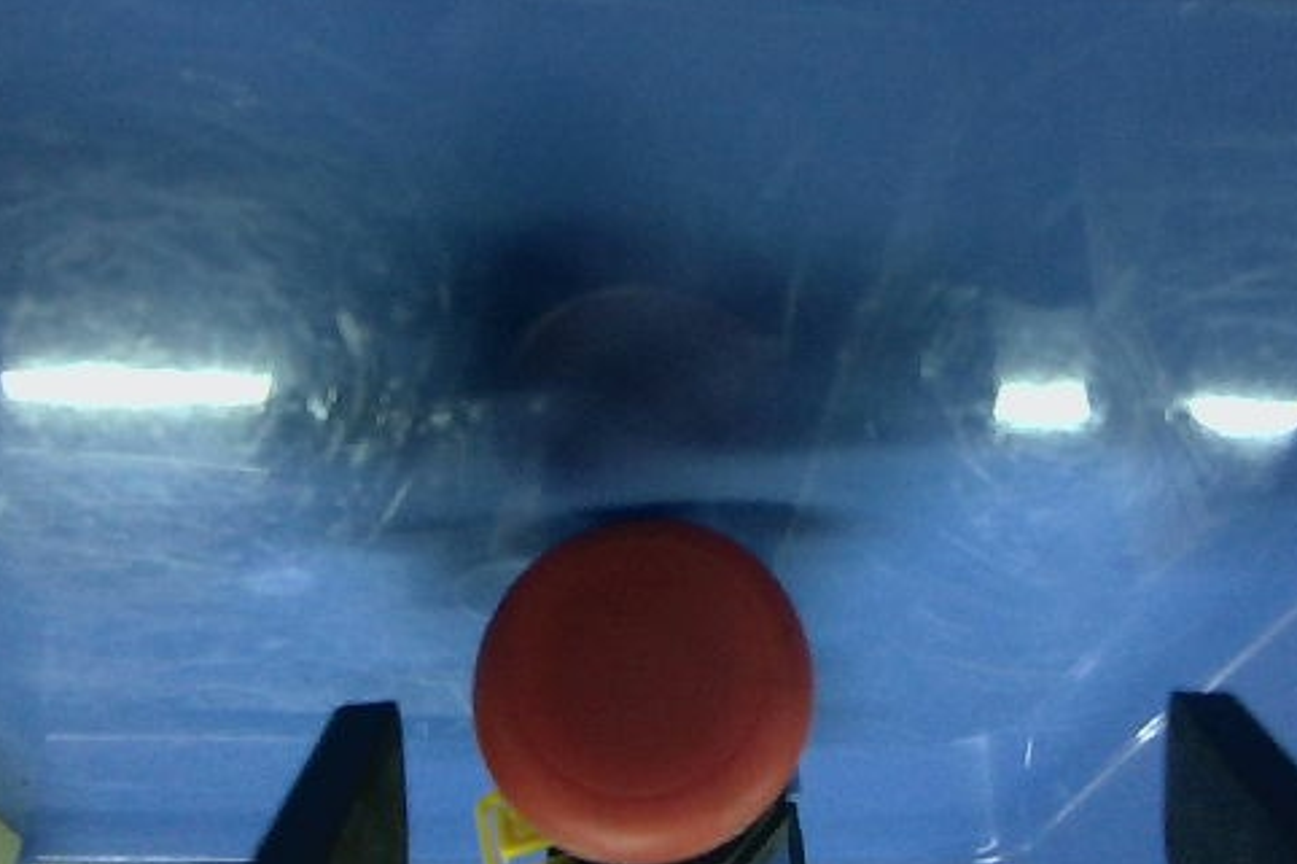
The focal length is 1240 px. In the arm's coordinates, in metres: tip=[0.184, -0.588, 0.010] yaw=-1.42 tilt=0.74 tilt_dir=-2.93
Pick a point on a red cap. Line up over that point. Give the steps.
Red cap: pixel (647, 687)
Where the gripper would land: (761, 610)
Offset right in the picture ≈ -0.016 m
Offset up in the picture ≈ 0.028 m, ignoring height (the point only appears below the landing spot because of the viewpoint)
Picture right, in the arm's axes = (cos(yaw), sin(yaw)) = (cos(-1.42), sin(-1.42)) = (0.150, -0.989)
Picture up, in the arm's axes = (-sin(yaw), cos(yaw)) = (0.989, 0.150)
Move = offset right × picture right + offset up × picture up = -0.016 × (0.150, -0.989) + 0.028 × (0.989, 0.150) = (0.025, 0.020) m
New position = tip + move = (0.184, -0.588) + (0.025, 0.020) = (0.209, -0.568) m
Distance to move = √(0.025² + 0.020²) = 0.032 m
Lined up before the move (within 0.02 m)? 0.032 ≥ 0.02, so no
